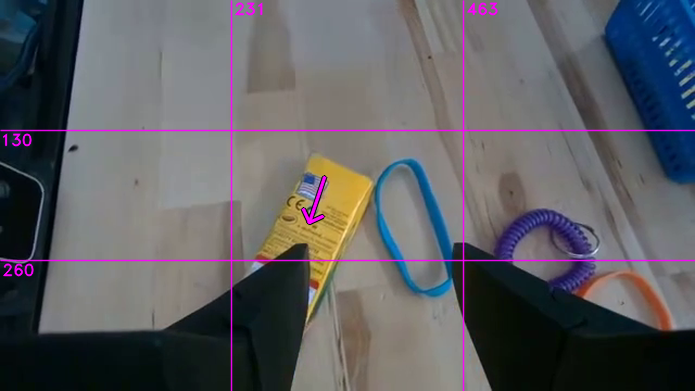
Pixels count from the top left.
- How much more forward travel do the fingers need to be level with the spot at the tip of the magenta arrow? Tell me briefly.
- Close to 6.4 centimetres.
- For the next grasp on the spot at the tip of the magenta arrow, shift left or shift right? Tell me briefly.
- Left, no doubt.
